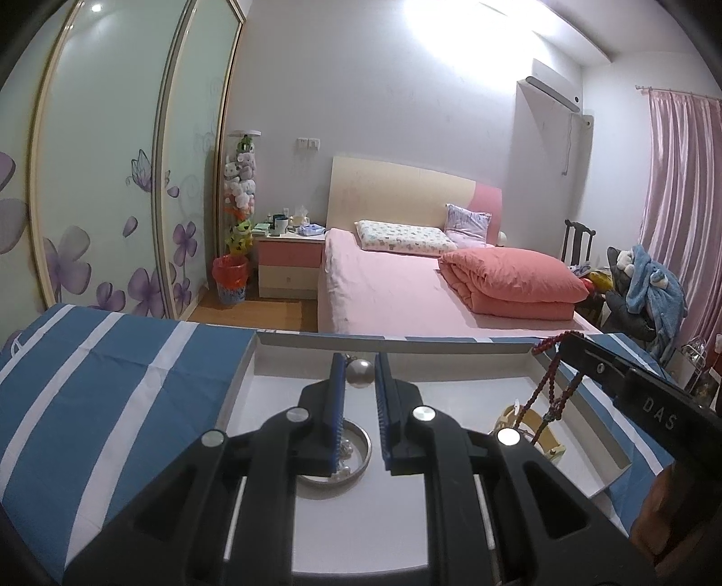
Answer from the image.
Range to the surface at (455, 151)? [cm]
198.4 cm
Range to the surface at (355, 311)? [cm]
104.2 cm
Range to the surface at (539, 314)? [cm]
112.2 cm
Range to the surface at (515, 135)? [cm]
196.2 cm
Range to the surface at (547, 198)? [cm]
224.5 cm
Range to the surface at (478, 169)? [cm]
206.4 cm
